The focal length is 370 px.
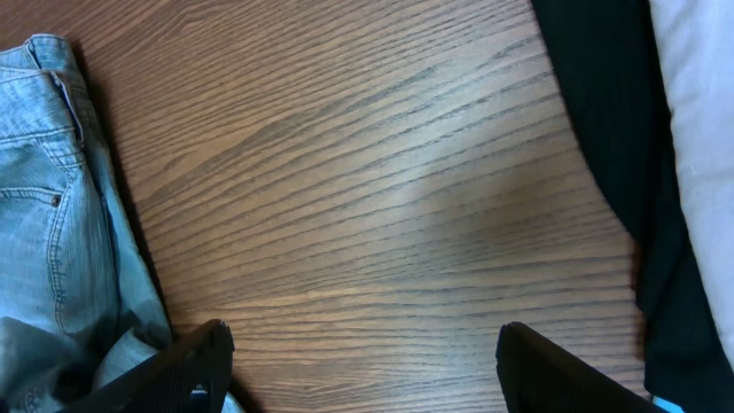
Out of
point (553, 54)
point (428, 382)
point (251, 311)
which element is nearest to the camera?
point (553, 54)

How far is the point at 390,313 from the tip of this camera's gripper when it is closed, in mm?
159

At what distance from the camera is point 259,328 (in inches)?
11.22

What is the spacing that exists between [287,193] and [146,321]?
17.2cm

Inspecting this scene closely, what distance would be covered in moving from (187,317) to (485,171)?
0.852 feet

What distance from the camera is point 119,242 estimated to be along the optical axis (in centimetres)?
29.7

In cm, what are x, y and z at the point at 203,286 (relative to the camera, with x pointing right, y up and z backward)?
(-12.7, -6.5, -29.4)

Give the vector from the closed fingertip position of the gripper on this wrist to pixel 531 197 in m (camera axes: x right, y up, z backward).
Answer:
(0.094, 0.039, -0.113)

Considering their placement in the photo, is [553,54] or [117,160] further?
[117,160]

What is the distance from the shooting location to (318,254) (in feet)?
0.84

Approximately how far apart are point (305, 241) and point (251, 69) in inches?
4.74

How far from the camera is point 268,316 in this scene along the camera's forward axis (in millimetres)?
280

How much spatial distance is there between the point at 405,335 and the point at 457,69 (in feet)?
0.56

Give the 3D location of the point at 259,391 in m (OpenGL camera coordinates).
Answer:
(-0.083, -0.150, -0.298)

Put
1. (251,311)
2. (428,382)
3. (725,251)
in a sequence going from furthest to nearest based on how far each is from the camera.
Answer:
(251,311)
(428,382)
(725,251)

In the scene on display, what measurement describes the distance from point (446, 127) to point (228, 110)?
0.488 feet

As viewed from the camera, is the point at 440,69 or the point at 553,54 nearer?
the point at 553,54

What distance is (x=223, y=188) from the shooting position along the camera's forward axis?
0.27m

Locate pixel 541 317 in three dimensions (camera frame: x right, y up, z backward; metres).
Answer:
(0.105, -0.066, -0.218)

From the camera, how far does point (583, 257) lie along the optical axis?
20.5 centimetres

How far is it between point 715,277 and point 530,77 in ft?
0.40

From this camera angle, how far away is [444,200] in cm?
22.3

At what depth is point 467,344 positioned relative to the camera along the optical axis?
9.28 inches

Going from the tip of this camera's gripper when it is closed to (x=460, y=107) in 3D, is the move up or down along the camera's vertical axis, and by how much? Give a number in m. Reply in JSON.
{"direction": "up", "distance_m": 0.090}

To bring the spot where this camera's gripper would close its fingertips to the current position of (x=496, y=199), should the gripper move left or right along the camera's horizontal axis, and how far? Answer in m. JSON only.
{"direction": "right", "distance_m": 0.076}

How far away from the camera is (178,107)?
26.9 centimetres
